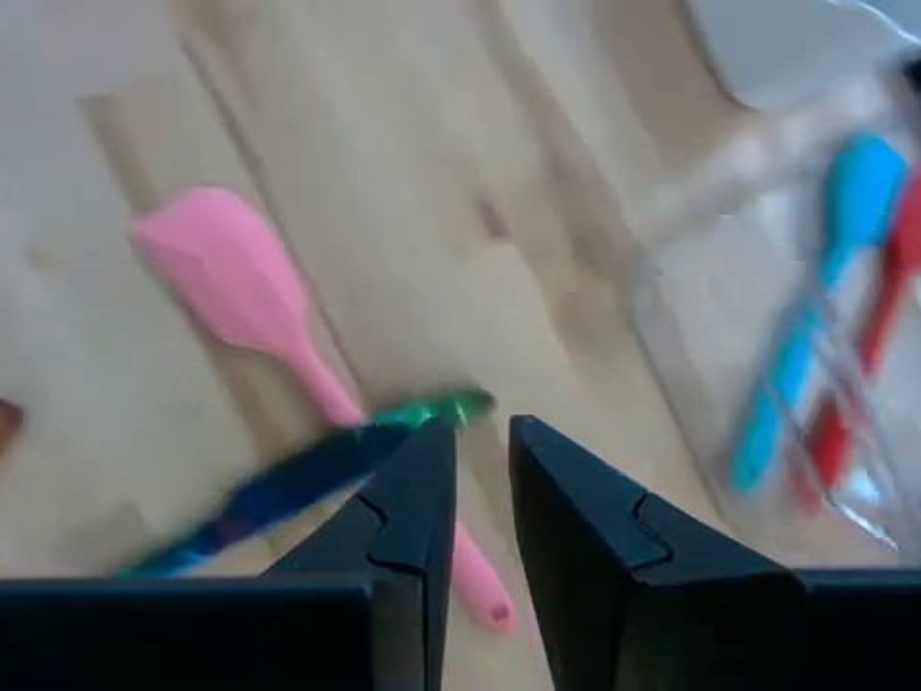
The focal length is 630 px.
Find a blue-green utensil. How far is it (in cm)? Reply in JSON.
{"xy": [294, 494], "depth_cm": 22.3}
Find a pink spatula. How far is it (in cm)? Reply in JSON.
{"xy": [236, 288], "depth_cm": 22.8}
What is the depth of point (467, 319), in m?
0.258
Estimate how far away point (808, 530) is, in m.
0.300
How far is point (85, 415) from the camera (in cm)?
21.3
